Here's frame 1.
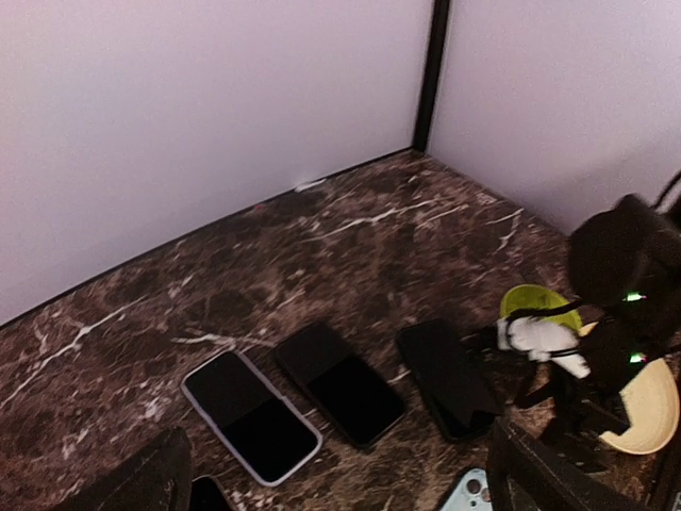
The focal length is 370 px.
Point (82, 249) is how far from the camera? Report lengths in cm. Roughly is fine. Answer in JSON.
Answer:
{"value_cm": 45}
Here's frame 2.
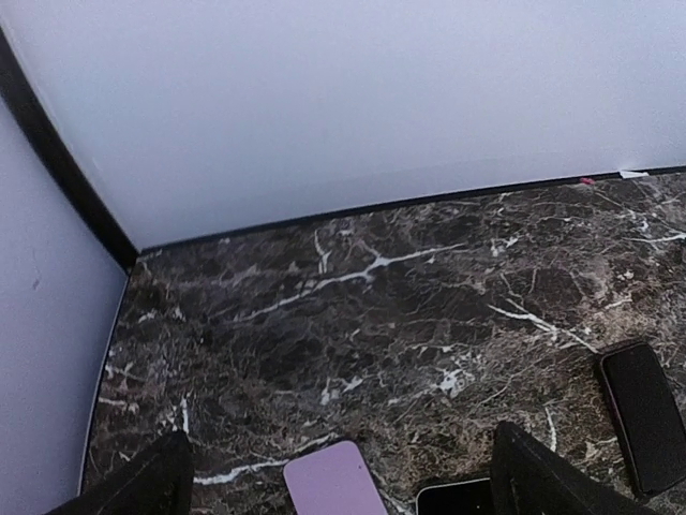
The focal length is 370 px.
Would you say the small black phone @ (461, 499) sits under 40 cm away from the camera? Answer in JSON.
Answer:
{"value": true}
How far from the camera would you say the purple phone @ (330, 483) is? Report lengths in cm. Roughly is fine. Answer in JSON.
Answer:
{"value_cm": 27}
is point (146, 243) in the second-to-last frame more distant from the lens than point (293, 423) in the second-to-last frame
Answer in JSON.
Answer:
{"value": true}
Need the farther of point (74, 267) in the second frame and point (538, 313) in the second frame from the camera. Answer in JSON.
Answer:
{"value": "point (74, 267) in the second frame"}
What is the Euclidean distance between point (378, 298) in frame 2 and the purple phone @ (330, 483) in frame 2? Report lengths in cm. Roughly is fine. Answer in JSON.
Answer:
{"value_cm": 20}
